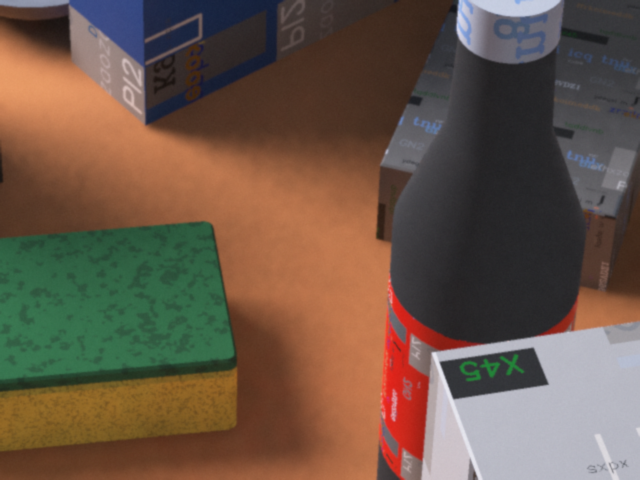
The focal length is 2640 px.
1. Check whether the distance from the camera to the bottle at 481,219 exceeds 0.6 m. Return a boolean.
True
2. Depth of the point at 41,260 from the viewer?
0.95 m.
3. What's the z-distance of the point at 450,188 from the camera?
0.79 m.
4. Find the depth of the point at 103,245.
0.95 m.
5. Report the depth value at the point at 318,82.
1.08 m.
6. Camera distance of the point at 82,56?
1.08 m.
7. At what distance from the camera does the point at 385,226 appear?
1.01 m.
